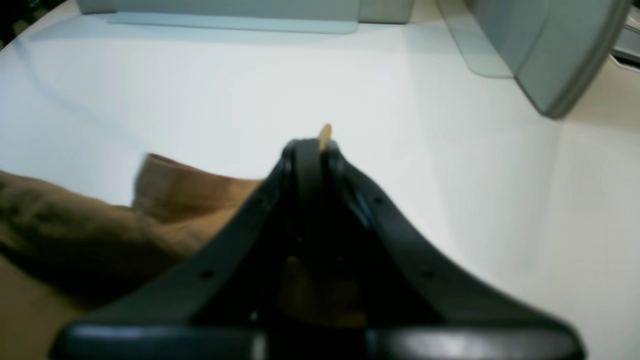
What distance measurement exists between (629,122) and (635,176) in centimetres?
11.6

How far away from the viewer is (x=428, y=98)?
1.220 feet

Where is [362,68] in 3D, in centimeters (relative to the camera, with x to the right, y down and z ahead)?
(6.5, -17.4, 42.6)

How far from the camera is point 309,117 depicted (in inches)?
13.46

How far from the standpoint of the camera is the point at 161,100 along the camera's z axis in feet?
1.19

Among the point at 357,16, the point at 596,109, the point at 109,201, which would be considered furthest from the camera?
the point at 357,16

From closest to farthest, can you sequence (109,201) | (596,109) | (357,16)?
(109,201), (596,109), (357,16)

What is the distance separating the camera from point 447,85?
0.39 meters

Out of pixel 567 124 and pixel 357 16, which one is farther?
pixel 357 16

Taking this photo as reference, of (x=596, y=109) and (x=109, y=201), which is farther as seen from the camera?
(x=596, y=109)

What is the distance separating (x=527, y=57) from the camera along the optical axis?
396 mm

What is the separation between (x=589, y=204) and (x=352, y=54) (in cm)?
36.8

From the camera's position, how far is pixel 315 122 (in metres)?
0.33

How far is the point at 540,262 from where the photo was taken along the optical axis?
220 millimetres

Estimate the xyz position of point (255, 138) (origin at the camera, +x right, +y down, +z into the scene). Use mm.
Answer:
(-74, -48, 315)

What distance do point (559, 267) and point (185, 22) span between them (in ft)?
2.23

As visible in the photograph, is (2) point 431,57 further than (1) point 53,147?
Yes

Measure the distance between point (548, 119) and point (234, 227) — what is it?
423mm

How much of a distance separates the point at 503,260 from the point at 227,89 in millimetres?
375

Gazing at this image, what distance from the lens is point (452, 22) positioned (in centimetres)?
55.6

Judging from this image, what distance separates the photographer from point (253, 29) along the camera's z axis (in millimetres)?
518

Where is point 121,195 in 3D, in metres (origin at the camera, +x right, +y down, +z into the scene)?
(-0.191, 0.014, 0.262)

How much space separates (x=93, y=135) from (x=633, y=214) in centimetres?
56.6
